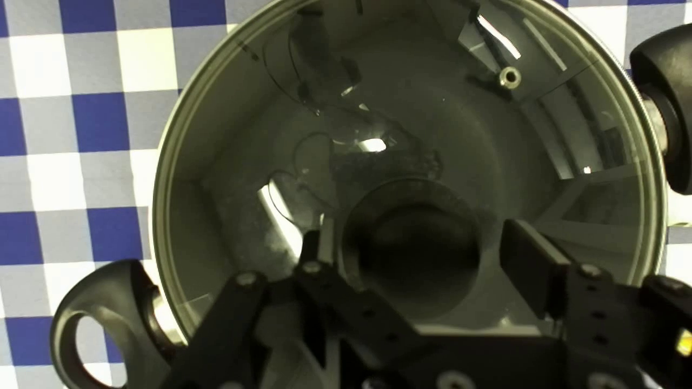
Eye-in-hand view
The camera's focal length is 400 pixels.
Looking through the camera, the lid knob seen at column 418, row 259 is about 16 cm away.
In the depth comparison of the point at column 416, row 37 and the point at column 272, row 39, the closer one is the point at column 272, row 39.
The camera's distance to the point at column 117, row 132 comes out to 30 cm.
From the lens, the point at column 172, row 75 is about 29 cm away.
The image puts the point at column 47, row 273 at a depth of 32 cm.
A string stretched from the lid knob seen at column 418, row 259 to the point at column 416, row 37 would measure 17 cm.
Seen from the camera, the point at column 152, row 294 lies at a depth of 22 cm.
